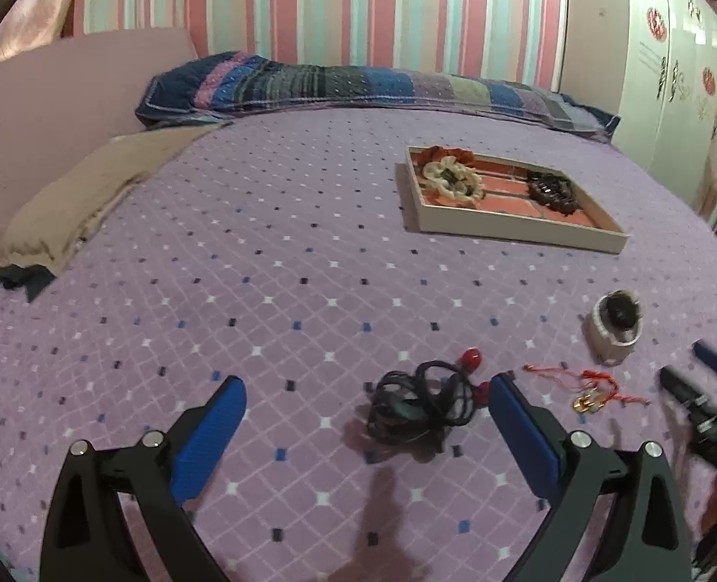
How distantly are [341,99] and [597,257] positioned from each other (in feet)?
3.14

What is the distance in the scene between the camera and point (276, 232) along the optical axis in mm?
328

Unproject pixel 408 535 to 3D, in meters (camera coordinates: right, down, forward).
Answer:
(0.026, 0.134, 0.124)

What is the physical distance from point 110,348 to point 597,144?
1.73 metres

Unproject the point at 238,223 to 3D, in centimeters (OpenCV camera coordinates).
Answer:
(-14.9, -8.4, 34.8)

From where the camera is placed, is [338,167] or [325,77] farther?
[325,77]

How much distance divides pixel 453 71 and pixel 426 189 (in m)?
1.50

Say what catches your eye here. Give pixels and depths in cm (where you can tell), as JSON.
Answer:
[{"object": "striped pillow", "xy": [355, 87], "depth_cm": 91.5}, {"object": "white wardrobe", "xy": [674, 74]}, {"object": "white-strapped watch", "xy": [615, 325], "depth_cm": 22.8}, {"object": "beige jewelry tray", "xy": [512, 224], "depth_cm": 31.8}, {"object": "tan cloth", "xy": [95, 197]}, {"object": "gold charm", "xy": [581, 405], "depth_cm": 17.1}]

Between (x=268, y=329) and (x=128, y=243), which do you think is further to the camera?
(x=128, y=243)

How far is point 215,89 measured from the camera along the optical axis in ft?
2.95

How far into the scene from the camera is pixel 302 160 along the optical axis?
1.687ft

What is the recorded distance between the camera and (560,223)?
310mm

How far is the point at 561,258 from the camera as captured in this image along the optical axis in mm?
307

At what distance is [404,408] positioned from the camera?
0.15m

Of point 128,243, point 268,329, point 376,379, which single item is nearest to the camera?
point 376,379

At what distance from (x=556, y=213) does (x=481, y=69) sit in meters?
1.54

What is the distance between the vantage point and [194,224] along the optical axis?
0.35 meters

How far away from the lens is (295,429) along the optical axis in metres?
0.17
